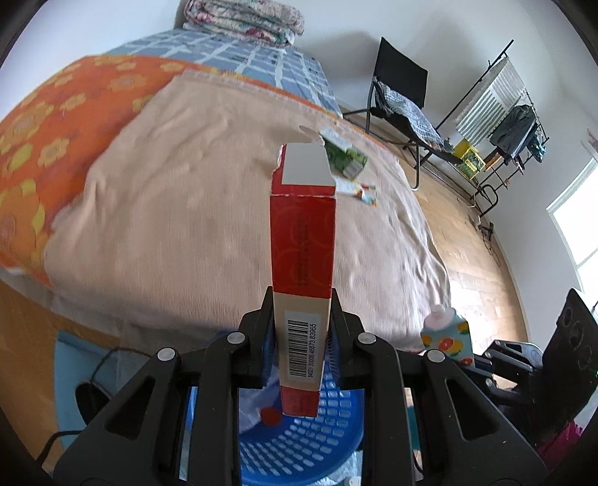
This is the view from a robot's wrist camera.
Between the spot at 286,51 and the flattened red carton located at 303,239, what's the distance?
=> 1602 mm
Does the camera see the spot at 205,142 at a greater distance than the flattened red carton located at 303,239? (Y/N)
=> Y
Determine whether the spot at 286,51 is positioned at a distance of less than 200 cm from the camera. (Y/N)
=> Y
